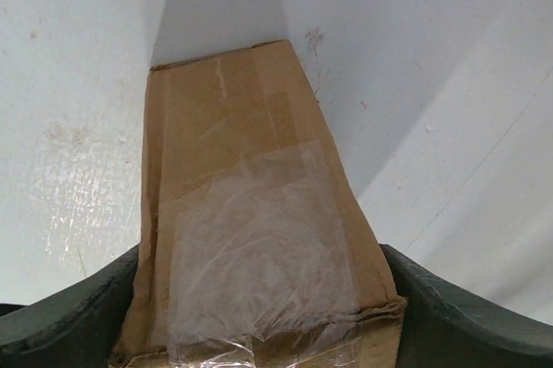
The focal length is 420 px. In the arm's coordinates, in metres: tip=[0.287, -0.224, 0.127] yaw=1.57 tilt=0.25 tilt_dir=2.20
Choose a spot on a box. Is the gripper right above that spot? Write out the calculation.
Box: pixel (266, 308)
Where the gripper would land: (266, 251)
Error right in the image ≈ -0.008 m
Error up in the image ≈ 0.025 m (measured in the arm's xy plane; from this camera angle, the point appears below the landing spot)
Image right, in the arm's axes = (cos(yaw), sin(yaw)) = (cos(1.57), sin(1.57)) = (0.001, 1.000)
Image up, in the arm's axes = (-sin(yaw), cos(yaw)) = (-1.000, 0.001)
Move = error right * image right + error up * image up = -0.008 * (0.001, 1.000) + 0.025 * (-1.000, 0.001) = (-0.025, -0.008) m
Goal = tip + move = (0.287, -0.224) + (-0.025, -0.008) = (0.262, -0.232) m
Distance to move = sqrt((-0.025)^2 + (-0.008)^2) = 0.026 m
Lined up (within 0.02 m)? 0.026 >= 0.02, so no
